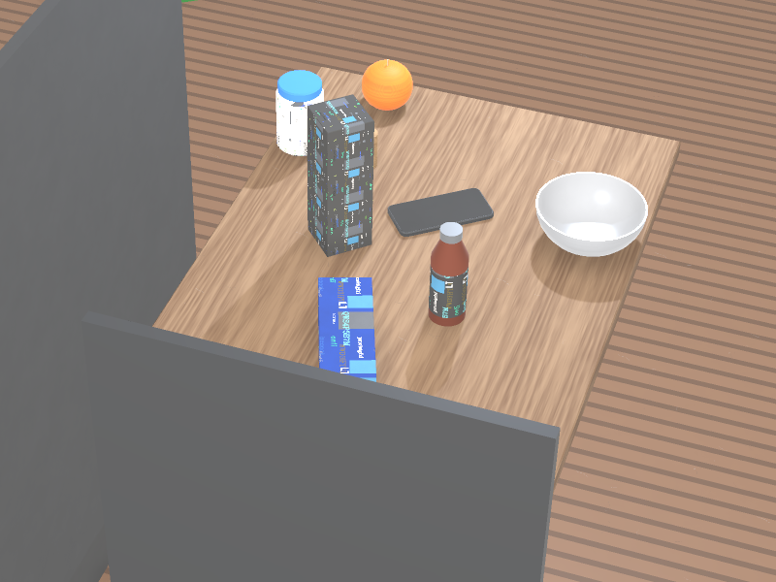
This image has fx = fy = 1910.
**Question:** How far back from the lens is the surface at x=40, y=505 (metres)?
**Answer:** Roughly 2.97 m.

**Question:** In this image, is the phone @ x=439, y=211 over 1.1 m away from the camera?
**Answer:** Yep.

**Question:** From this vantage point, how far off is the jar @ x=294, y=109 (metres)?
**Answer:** Close to 2.79 m.

